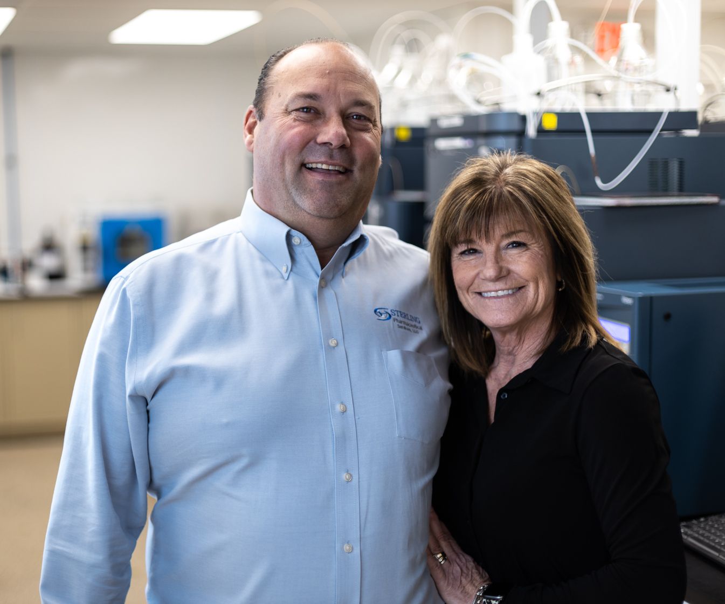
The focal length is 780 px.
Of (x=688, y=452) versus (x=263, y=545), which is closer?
(x=263, y=545)

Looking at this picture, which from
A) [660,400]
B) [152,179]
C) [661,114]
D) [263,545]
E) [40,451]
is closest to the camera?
[263,545]

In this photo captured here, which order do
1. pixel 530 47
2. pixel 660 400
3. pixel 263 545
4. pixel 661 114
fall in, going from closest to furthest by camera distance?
pixel 263 545, pixel 660 400, pixel 661 114, pixel 530 47

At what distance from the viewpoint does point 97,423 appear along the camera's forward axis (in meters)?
1.23

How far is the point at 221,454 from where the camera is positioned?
1.25 metres

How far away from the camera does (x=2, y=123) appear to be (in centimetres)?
698

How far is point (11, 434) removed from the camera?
16.9ft

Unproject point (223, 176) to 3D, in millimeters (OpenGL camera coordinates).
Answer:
(-1381, 1255, -7781)

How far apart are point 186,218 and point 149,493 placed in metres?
6.56

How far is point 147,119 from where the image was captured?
744 centimetres

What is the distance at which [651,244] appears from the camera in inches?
75.4

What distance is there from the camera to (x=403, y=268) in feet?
5.13

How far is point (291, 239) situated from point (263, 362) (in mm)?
230

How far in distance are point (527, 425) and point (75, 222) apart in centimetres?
504

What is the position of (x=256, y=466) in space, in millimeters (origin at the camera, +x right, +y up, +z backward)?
(-169, -263, -1251)

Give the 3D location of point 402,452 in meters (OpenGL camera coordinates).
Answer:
(0.07, -0.26, -1.33)

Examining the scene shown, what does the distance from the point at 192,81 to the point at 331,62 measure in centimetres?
663

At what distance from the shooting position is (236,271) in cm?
136

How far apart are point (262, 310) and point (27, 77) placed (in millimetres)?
6715

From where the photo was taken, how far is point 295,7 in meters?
4.99

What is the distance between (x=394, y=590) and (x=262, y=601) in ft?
0.72

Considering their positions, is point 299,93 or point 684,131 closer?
point 299,93

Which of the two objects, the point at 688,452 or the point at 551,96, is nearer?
the point at 688,452
